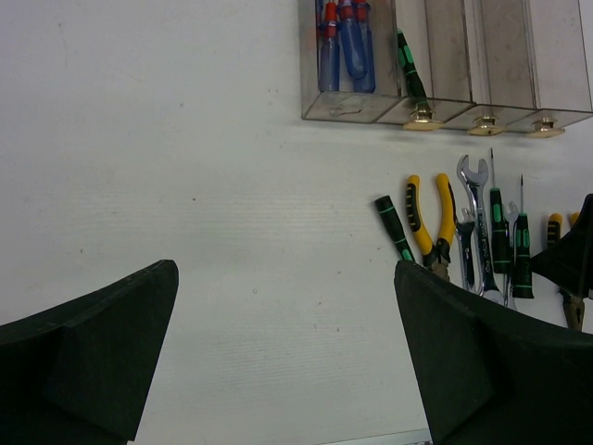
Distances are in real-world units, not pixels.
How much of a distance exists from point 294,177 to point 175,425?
0.24m

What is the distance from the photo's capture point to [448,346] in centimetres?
9.6

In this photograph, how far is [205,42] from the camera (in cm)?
34.3

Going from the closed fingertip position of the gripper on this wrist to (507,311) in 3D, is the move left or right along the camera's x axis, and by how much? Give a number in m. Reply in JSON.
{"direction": "right", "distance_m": 0.058}

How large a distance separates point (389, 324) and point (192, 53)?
0.33 meters

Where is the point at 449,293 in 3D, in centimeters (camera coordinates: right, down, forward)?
(4.3, 1.9, 10.2)

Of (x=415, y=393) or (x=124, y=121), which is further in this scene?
(x=415, y=393)

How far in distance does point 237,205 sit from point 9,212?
18.2 centimetres

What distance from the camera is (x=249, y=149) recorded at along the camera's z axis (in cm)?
34.4

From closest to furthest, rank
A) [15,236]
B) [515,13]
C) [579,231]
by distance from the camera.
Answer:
1. [15,236]
2. [579,231]
3. [515,13]

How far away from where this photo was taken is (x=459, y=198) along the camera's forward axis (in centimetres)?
39.9

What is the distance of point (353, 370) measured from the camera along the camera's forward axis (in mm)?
348

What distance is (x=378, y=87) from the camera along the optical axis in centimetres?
36.3

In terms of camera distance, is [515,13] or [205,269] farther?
[515,13]

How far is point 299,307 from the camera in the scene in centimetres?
34.1

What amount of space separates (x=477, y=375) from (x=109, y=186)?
31.2 centimetres

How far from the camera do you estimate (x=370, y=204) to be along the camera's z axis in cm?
37.0

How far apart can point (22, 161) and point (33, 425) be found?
0.970ft

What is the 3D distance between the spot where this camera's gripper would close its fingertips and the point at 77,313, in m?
0.08

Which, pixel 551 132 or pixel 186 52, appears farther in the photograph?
pixel 551 132

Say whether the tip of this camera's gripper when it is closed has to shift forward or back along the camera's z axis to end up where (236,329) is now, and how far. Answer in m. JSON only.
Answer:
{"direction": "forward", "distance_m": 0.175}

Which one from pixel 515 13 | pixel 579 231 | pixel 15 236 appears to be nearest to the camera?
pixel 15 236

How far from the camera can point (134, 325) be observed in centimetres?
11.3

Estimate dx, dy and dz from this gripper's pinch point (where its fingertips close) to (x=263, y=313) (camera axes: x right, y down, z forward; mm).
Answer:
(-26, 62, 182)

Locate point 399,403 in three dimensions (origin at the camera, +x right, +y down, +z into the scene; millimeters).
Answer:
(101, 175, 357)

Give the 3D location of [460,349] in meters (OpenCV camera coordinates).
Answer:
(0.040, 0.030, 0.089)

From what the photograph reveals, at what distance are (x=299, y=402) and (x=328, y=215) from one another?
177 mm
